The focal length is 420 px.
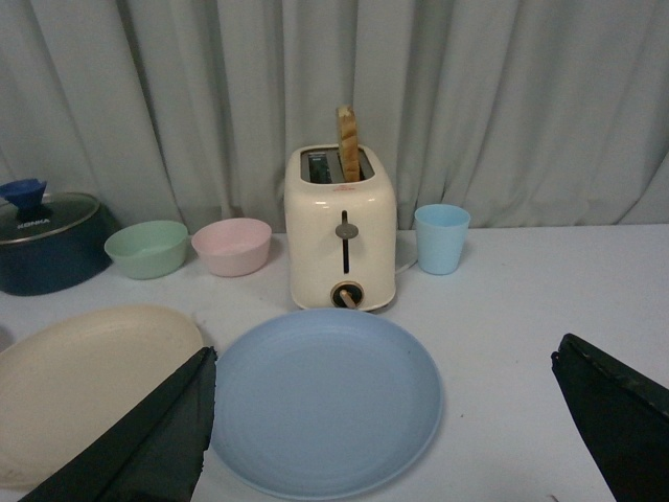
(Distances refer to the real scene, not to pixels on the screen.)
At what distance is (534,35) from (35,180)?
722 millimetres

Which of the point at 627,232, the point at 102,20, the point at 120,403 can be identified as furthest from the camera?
the point at 627,232

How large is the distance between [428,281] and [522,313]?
12.7cm

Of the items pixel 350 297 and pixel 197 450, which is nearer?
pixel 197 450

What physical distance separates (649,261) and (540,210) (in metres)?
0.171

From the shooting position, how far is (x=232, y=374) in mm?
426

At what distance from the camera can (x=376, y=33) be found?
52.3 cm

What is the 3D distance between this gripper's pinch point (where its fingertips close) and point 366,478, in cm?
28.1

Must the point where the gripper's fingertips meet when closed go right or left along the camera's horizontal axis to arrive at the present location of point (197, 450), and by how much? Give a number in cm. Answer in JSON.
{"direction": "left", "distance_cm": 3.8}

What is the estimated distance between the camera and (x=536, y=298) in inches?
21.52

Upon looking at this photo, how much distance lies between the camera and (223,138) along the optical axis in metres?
0.607

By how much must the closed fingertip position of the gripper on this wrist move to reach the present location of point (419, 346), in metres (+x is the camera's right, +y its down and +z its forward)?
(0.081, 0.073, 0.337)

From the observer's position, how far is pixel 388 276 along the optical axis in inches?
19.75

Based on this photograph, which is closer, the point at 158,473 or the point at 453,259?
the point at 158,473

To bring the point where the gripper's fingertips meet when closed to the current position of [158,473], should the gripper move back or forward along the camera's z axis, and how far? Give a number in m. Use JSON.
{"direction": "back", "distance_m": 0.022}

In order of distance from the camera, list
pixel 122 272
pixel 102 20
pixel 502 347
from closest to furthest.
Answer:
pixel 502 347
pixel 102 20
pixel 122 272

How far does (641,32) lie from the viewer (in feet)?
1.769

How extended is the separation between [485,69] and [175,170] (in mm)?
469

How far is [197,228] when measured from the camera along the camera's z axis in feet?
2.273

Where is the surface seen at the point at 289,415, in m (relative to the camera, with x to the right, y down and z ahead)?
(-0.043, 0.150, 0.390)

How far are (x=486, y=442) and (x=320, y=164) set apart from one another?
1.228 ft

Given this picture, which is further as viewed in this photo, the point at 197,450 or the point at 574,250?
the point at 574,250

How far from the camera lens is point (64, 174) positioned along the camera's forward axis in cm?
63.0

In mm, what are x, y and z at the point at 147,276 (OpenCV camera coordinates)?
(-270, 30, 600)

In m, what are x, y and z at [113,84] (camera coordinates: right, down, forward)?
(-0.296, -0.230, 0.551)

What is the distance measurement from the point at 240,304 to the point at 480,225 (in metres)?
0.422

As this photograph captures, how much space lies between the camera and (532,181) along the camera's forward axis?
2.143 ft
